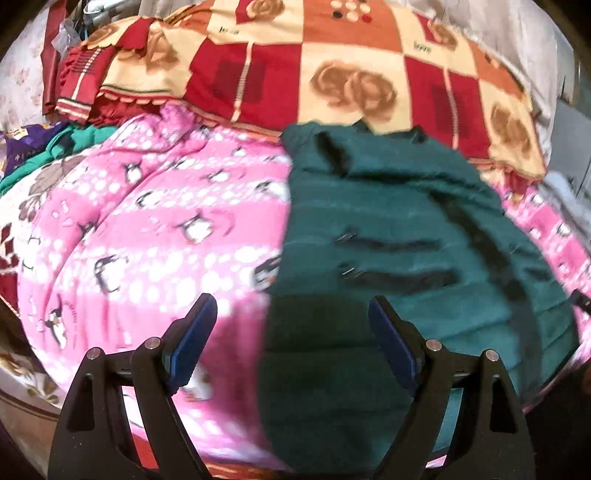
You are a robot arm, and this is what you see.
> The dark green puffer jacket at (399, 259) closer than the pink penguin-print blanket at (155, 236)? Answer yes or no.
Yes
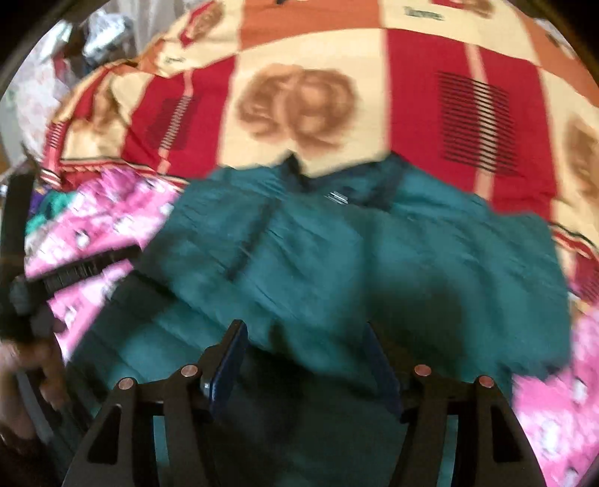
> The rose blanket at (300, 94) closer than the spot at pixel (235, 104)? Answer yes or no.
Yes
